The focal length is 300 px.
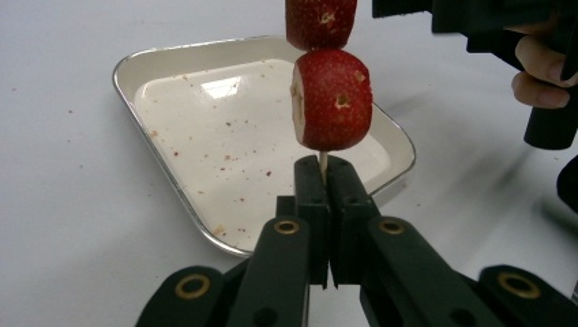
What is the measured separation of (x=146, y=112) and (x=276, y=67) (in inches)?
4.30

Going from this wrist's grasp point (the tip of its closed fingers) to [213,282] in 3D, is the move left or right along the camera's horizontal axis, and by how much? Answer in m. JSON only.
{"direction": "left", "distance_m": 0.025}

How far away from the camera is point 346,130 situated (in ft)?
0.242

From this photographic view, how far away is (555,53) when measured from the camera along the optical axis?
16.3 cm

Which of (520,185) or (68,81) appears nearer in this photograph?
(68,81)

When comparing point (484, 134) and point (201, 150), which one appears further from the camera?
point (484, 134)

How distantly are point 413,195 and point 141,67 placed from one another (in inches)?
7.49

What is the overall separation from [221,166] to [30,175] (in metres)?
0.086

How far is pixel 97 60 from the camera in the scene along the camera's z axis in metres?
0.192

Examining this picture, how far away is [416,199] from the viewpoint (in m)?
0.190

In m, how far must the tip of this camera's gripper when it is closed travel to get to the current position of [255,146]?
0.073

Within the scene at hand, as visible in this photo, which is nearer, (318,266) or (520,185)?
(318,266)

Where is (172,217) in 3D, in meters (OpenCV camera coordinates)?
(-0.054, 0.026, 0.138)

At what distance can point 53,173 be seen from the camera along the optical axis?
136mm

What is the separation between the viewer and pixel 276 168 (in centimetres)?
17.1

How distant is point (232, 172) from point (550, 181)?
10.46 inches

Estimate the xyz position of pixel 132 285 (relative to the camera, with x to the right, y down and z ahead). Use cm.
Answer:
(-6.1, 4.9, 11.6)

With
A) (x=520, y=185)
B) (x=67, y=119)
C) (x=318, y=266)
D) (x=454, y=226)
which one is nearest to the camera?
(x=318, y=266)

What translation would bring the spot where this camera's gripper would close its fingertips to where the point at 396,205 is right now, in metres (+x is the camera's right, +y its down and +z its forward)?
(0.056, 0.019, 0.070)

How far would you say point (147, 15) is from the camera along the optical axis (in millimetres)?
240

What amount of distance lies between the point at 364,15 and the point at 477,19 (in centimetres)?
31.0

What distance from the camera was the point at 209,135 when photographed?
173 millimetres

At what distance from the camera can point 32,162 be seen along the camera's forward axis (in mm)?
137

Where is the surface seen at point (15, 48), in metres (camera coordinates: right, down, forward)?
(-0.166, -0.070, 0.179)

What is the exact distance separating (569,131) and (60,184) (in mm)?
291

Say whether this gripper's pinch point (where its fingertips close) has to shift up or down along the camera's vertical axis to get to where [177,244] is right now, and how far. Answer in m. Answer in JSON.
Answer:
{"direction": "down", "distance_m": 0.030}

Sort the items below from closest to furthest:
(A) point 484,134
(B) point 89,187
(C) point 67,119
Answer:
1. (B) point 89,187
2. (C) point 67,119
3. (A) point 484,134
